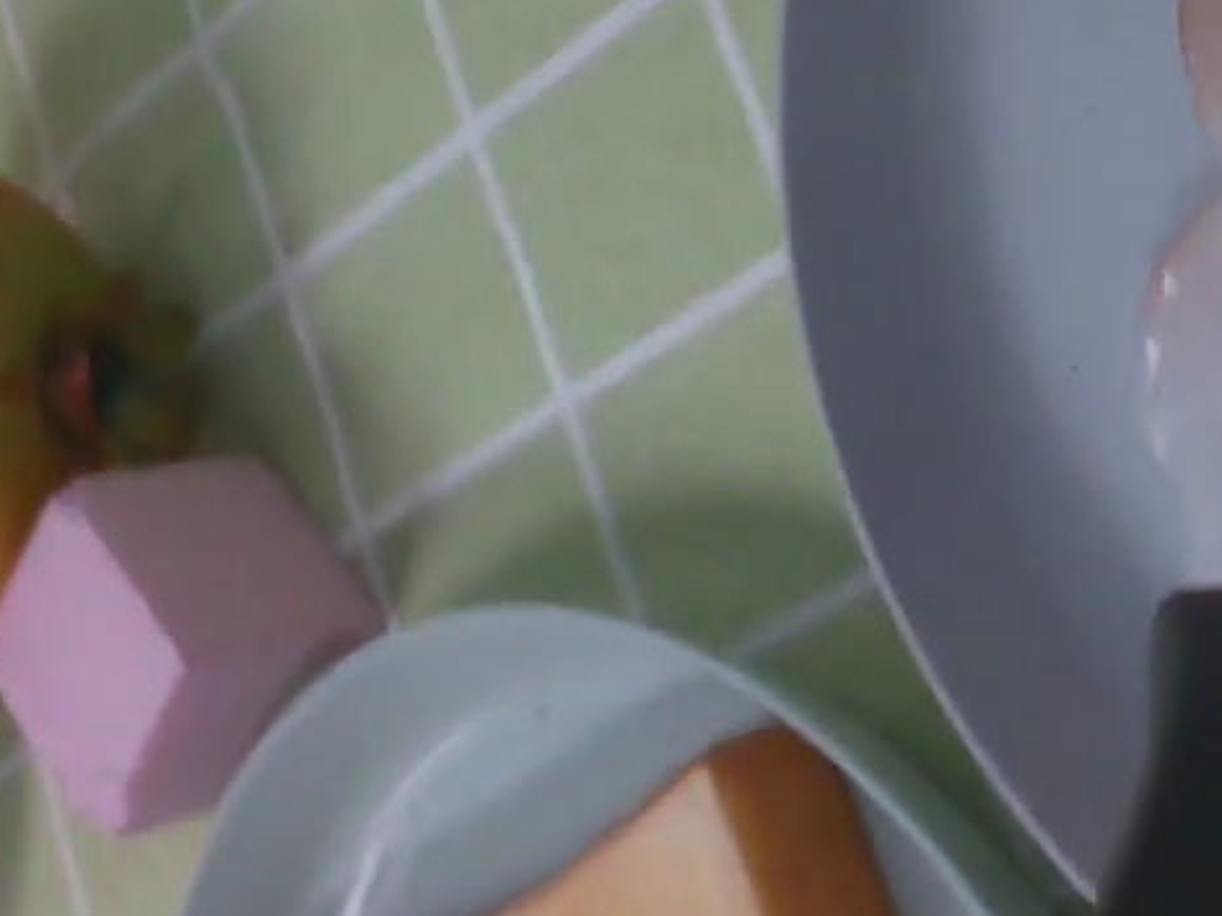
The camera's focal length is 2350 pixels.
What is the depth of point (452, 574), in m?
0.330
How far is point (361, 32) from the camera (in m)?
0.341
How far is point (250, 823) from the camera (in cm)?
33.1
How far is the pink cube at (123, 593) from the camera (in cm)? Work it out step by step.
Real span ≈ 4.3 cm
Edges: (42, 517), (267, 728)
Apparent span = √((267 − 42)² + (728 − 517)²) = 308 px
Depth = focal length × real span / apparent span = 2350 × 4.3 / 308 = 32.8 cm
